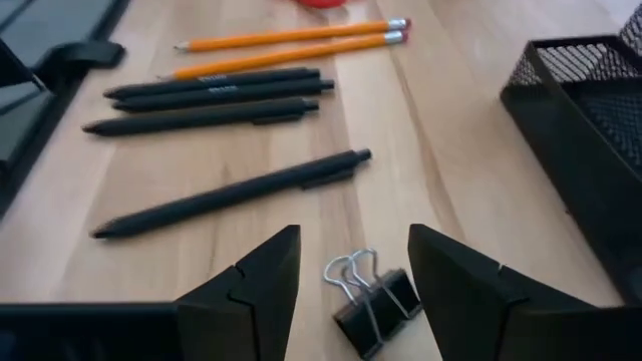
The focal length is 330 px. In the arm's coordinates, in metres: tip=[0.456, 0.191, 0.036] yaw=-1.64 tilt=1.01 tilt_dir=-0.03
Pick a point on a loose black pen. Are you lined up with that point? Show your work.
Loose black pen: at (233, 194)
Where the gripper would land if it went straight down: (352, 282)
Error right in the picture ~ -0.058 m
Error up in the picture ~ 0.043 m
Picture right, in the arm's axes = (cos(yaw), sin(yaw)) = (cos(-1.64), sin(-1.64)) = (-0.069, -0.998)
Picture up, in the arm's axes = (-sin(yaw), cos(yaw)) = (0.998, -0.069)
Move = error right * picture right + error up * picture up = -0.058 * (-0.069, -0.998) + 0.043 * (0.998, -0.069) = (0.047, 0.055) m
New position = tip + move = (0.456, 0.191) + (0.047, 0.055) = (0.503, 0.246) m
Length of the move = sqrt(0.047**2 + 0.055**2) = 0.072 m
Lined up (within 0.02 m)? 0.072 >= 0.02, so no
